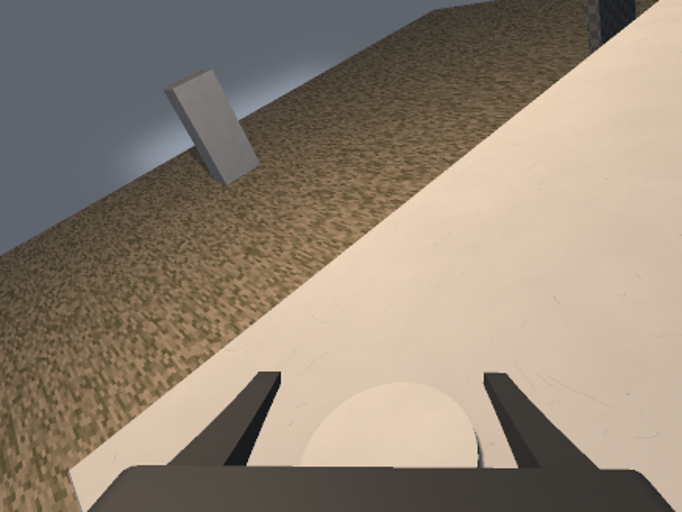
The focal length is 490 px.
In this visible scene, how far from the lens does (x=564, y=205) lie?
35.2 centimetres

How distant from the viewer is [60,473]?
173.4 centimetres

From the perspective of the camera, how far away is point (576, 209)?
1.122ft

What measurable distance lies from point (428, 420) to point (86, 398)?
210.4 centimetres

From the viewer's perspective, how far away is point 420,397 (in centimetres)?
26.1

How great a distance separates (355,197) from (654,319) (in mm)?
2350

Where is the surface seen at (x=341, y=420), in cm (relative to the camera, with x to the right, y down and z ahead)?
(0.1, 8.9, 26.9)

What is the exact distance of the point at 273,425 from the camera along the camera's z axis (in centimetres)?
29.0

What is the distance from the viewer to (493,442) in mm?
229

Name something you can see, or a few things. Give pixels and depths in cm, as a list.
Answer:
- coaster (395, 431): 25.0 cm

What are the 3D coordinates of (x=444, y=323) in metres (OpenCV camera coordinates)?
(0.064, 0.042, 0.303)

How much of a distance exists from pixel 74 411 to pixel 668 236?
2172mm

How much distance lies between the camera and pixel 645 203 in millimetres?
320

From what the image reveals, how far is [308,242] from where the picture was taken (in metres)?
2.369

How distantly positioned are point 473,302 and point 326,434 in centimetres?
12.0
